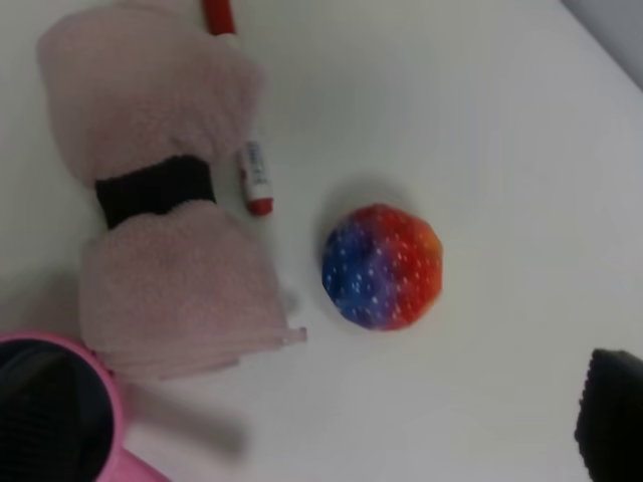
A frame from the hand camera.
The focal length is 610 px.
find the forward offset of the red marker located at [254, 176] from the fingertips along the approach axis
about 236 millimeters
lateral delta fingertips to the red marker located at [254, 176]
left by 34 millimeters
